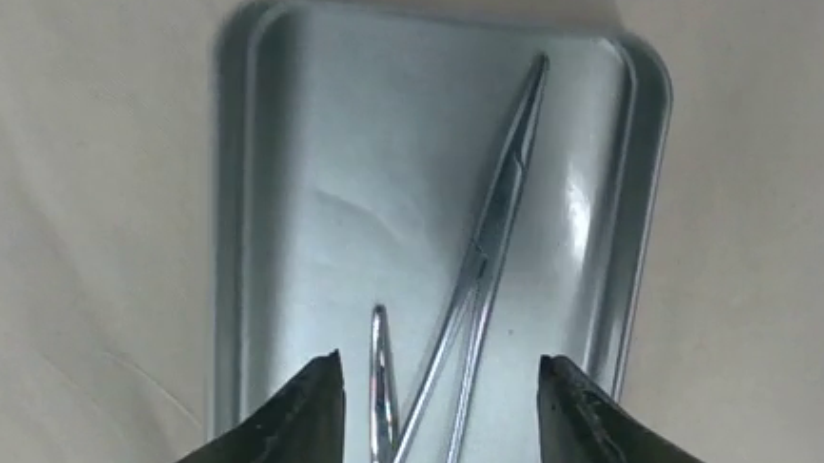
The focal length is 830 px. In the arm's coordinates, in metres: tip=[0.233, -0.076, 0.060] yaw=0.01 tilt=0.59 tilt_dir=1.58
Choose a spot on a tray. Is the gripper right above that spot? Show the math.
Tray: pixel (366, 90)
Going straight down, the gripper lands at: (442, 287)
Offset right in the picture ≈ -0.017 m
Offset up in the picture ≈ 0.047 m
Picture right, in the arm's axes = (cos(yaw), sin(yaw)) = (cos(0.01), sin(0.01)) = (1.000, 0.010)
Picture up, in the arm's axes = (-sin(yaw), cos(yaw)) = (-0.010, 1.000)
Move = offset right · picture right + offset up · picture up = -0.017 · (1.000, 0.010) + 0.047 · (-0.010, 1.000) = (-0.017, 0.047) m
New position = tip + move = (0.233, -0.076) + (-0.017, 0.047) = (0.216, -0.029) m
Length of the move = √((-0.017)² + 0.047²) = 0.050 m
Lined up (within 0.02 m)? 0.050 ≥ 0.02, so no
